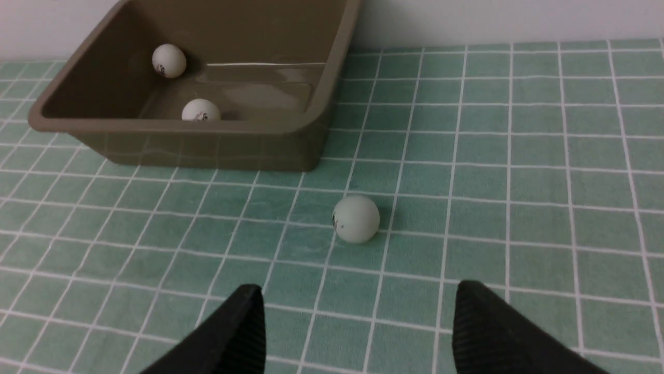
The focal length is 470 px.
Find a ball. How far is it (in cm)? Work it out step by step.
Location: (356, 216)
Edges: (356, 195), (356, 243)
Apparent span = 243 - 195 = 48 px
Real span ≈ 3.9 cm
Distance from the camera = focal length × real span / apparent span = 470 × 3.9 / 48 = 38.2 cm
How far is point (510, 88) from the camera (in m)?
0.48
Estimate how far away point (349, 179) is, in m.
0.45
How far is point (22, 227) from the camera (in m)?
0.49
